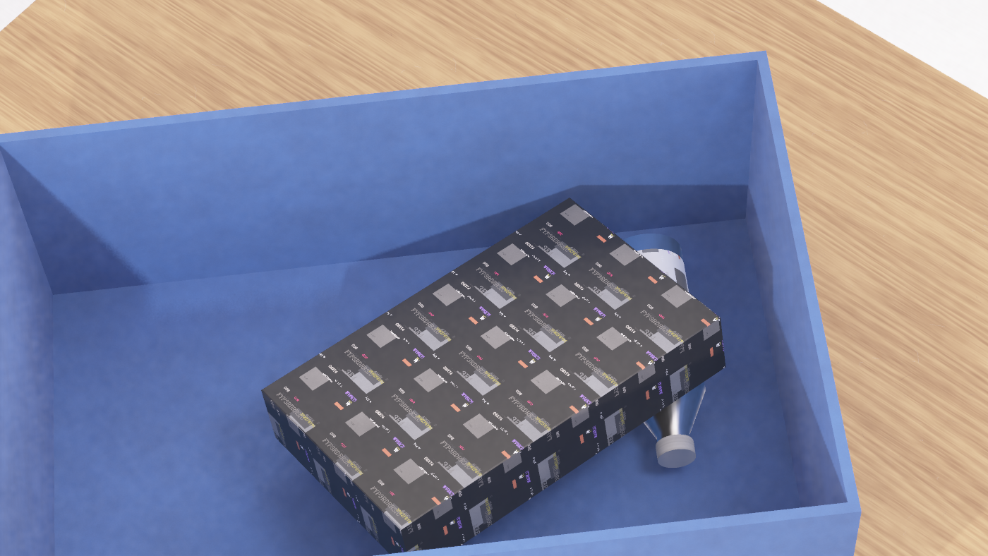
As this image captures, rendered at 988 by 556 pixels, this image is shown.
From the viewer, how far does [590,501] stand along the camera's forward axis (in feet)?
6.34

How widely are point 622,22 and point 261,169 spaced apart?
415mm

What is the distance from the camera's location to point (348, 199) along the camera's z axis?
1.99 m

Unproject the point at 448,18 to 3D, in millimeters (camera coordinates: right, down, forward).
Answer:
(-41, -232, 2205)

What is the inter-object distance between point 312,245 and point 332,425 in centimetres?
23.8

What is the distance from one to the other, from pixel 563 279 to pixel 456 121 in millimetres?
149

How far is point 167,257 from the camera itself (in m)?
2.03

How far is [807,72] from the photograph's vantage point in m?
2.15

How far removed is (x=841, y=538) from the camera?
170.7 centimetres

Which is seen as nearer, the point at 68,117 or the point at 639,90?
the point at 639,90

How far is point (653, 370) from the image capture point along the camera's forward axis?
73.02 inches

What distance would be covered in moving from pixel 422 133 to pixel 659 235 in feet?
0.71

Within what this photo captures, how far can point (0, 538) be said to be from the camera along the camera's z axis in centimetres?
171.6

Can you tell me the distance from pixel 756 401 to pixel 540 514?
200 mm

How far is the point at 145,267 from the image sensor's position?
6.694 feet

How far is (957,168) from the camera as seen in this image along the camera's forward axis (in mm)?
2093

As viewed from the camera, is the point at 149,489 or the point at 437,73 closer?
the point at 149,489

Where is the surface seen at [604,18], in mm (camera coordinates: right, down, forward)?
(98, -231, 2197)

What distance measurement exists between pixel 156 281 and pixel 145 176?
0.491 ft

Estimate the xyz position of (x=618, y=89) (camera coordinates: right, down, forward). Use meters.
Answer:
(0.096, -0.146, 1.902)
